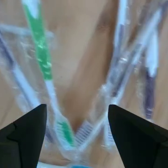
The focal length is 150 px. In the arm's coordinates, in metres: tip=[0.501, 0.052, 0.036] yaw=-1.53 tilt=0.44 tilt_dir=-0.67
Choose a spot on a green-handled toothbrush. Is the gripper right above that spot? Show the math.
Green-handled toothbrush: at (39, 52)
Going straight down, the gripper lands at: (61, 102)
Gap right in the image ~ -0.023 m
Gap up in the image ~ 0.047 m
Image right, in the arm's axes = (cos(yaw), sin(yaw)) = (cos(-1.53), sin(-1.53)) = (0.041, -0.999)
Image up, in the arm's axes = (-sin(yaw), cos(yaw)) = (0.999, 0.041)
Move = gap right * image right + gap up * image up = -0.023 * (0.041, -0.999) + 0.047 * (0.999, 0.041) = (0.046, 0.025) m
New position = tip + move = (0.501, 0.052) + (0.046, 0.025) = (0.547, 0.077) m
Length of the move = sqrt(0.046**2 + 0.025**2) = 0.052 m
Lined up (within 0.02 m)? 0.052 >= 0.02, so no
